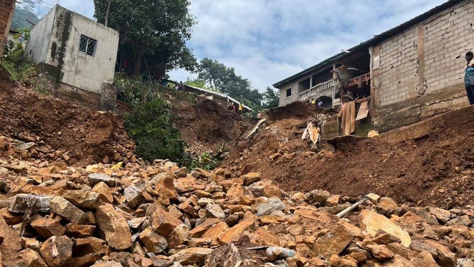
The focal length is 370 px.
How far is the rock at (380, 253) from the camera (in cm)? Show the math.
Opposite edges: (366, 246), (394, 255)
Actual size ~ 26.8 cm
Size in the image = sqrt((394 - 366)**2 + (255 - 246)**2) = 29 px
Depth = focal length * actual size / size in the image = 370 * 26.8 / 29 = 341.9 cm
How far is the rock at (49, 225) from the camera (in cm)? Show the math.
Opposite edges: (29, 223), (64, 232)
Actual size ~ 38.6 cm
Size in the image = sqrt((64 - 29)**2 + (232 - 223)**2) = 36 px
Depth = focal length * actual size / size in the image = 370 * 38.6 / 36 = 396.7 cm
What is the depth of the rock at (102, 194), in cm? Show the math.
Opposite edges: (94, 184), (113, 201)
Actual size ~ 33.4 cm
Size in the image = sqrt((113 - 94)**2 + (201 - 184)**2) = 25 px
Depth = focal length * actual size / size in the image = 370 * 33.4 / 25 = 494.3 cm
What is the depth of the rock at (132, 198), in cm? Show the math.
Opposite edges: (132, 185), (132, 208)
Actual size ~ 33.1 cm
Size in the image = 208 - 185 = 23 px
Depth = focal length * actual size / size in the image = 370 * 33.1 / 23 = 532.5 cm
